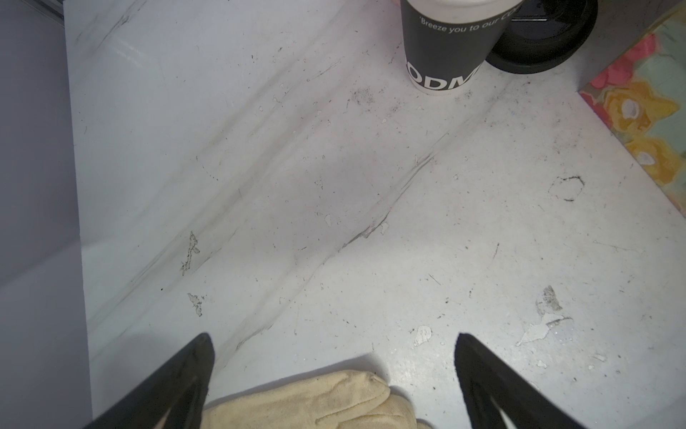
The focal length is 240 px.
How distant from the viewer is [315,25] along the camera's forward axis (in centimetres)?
26.6

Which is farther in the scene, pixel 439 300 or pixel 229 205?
pixel 229 205

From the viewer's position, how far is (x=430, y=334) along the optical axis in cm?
21.2

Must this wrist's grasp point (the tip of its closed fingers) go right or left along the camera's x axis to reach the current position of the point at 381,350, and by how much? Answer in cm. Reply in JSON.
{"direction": "right", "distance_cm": 4.2}

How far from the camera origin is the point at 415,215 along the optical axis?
0.22 metres

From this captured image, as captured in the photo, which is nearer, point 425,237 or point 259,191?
point 425,237

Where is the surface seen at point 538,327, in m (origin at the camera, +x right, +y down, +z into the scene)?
(0.162, 0.087, 0.193)

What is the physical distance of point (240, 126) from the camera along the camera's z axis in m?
0.28

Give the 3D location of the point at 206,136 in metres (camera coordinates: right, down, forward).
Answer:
(-0.155, -0.083, 0.289)

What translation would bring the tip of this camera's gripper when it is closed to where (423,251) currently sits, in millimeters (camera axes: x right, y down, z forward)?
(80, -17, 125)

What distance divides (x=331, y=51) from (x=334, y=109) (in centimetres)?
6.1

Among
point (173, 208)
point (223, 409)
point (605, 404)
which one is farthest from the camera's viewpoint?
point (173, 208)

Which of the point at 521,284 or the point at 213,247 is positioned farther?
the point at 213,247

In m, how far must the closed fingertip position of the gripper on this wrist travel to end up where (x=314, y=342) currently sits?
0.16

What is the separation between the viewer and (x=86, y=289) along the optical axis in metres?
0.32

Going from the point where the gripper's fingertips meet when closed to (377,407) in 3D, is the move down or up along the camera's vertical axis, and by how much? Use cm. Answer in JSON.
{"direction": "down", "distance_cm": 10.7}

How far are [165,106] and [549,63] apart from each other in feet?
1.35

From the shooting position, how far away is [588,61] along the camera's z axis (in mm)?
200

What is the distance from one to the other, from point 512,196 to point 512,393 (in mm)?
182

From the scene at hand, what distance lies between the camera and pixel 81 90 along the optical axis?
351mm

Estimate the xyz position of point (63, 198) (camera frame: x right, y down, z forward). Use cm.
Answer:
(-38.1, -1.6, 33.6)

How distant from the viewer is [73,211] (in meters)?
0.34

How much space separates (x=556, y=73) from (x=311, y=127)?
22.1cm

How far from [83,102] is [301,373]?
458 mm

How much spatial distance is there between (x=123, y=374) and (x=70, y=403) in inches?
3.22

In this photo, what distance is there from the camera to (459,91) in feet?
0.73

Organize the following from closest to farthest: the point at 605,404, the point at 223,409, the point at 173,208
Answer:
the point at 605,404 < the point at 223,409 < the point at 173,208
